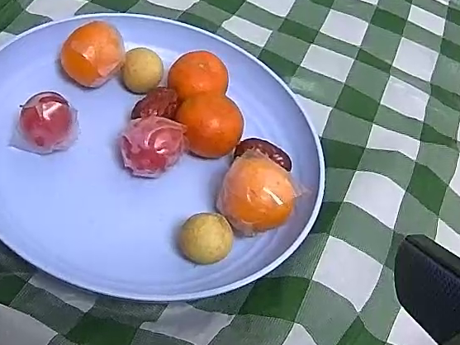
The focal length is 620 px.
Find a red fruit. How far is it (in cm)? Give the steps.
Pixel: (152, 144)
Edge pixels: (120, 146), (185, 146)
Size in pixels = 185 - 120 = 65 px
Real size ≈ 3.4 cm
Depth = focal length * real size / size in pixels = 620 * 3.4 / 65 = 32.4 cm
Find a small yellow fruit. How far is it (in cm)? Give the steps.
Pixel: (207, 237)
Edge pixels: (179, 238), (232, 238)
Size in pixels = 232 - 179 = 53 px
Real size ≈ 2.5 cm
Depth = focal length * real size / size in pixels = 620 * 2.5 / 53 = 29.2 cm
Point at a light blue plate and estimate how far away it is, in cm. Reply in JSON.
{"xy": [101, 229], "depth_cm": 30.1}
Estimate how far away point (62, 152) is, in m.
0.331
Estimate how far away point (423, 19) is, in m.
0.499
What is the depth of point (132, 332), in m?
0.254
